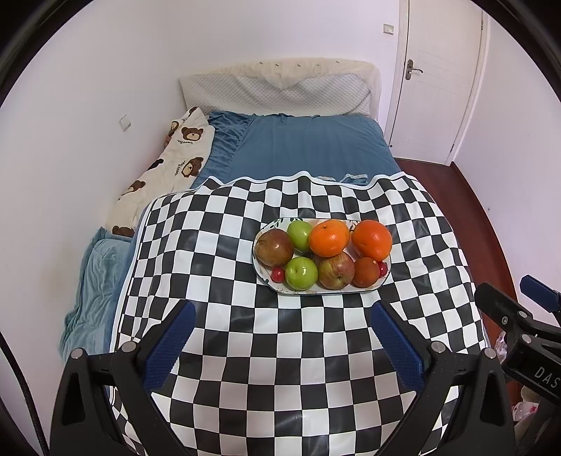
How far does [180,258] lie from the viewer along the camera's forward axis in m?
0.35

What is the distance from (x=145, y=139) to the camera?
107.6 cm

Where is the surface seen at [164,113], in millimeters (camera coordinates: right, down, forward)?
(-862, -910, 1214)

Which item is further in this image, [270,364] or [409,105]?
[409,105]

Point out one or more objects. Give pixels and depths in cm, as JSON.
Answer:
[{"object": "green apple", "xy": [301, 273], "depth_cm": 33.7}, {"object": "dark red apple", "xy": [274, 247], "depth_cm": 35.1}, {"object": "small red cherry-like fruit", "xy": [278, 274], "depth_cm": 36.2}, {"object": "small brownish-red fruit", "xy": [366, 272], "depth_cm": 34.9}, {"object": "streaked red apple", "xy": [336, 270], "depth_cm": 33.7}, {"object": "black-and-white checkered cloth", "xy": [224, 351], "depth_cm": 29.5}]

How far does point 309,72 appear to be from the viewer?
1220 millimetres

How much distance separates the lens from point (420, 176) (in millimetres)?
1681

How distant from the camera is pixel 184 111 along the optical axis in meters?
1.45

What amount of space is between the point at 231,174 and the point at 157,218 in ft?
2.35

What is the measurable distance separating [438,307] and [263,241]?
35.2 centimetres

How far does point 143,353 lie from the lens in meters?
0.06

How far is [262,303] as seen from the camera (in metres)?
0.34

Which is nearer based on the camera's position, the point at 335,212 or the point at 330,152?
the point at 335,212

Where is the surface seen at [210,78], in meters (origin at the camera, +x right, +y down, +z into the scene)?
(-0.560, -1.241, 1.268)

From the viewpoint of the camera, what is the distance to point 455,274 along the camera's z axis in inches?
13.18

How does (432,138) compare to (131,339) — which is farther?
(432,138)

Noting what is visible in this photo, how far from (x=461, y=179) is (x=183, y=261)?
2547 mm

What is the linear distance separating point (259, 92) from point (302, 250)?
1.52 m
